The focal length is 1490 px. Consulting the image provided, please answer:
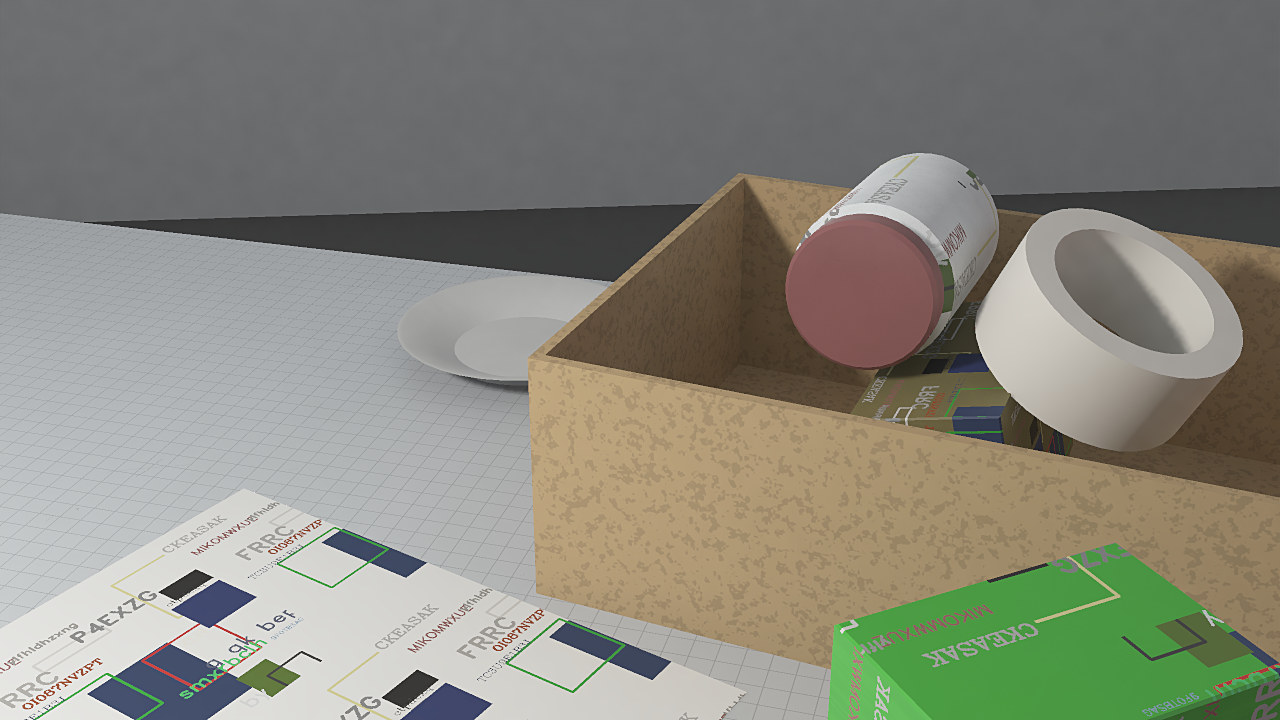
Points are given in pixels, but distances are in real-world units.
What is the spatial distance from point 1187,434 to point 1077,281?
154 mm

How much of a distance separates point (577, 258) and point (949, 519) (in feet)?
7.824

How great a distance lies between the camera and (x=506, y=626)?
2.165ft

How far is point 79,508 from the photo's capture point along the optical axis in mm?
749

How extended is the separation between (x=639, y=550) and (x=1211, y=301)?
0.904 ft

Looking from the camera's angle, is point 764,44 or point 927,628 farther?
point 764,44

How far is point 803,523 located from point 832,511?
1.5 centimetres

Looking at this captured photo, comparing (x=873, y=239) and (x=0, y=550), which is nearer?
(x=873, y=239)

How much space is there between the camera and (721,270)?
0.829 meters

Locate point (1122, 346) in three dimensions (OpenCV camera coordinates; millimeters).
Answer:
(199, -6, 616)

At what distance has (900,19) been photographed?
3.076 metres

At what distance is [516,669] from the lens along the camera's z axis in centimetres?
63.3

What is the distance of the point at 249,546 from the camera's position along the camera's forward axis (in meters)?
0.718

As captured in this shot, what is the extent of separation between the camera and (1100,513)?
553mm

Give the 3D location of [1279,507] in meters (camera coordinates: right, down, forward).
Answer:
(0.225, 0.052, 0.524)

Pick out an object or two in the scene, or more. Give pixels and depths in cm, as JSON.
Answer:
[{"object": "jar", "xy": [892, 261], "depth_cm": 65.6}]

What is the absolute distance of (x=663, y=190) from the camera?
10.488 ft

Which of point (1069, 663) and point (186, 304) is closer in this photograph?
point (1069, 663)
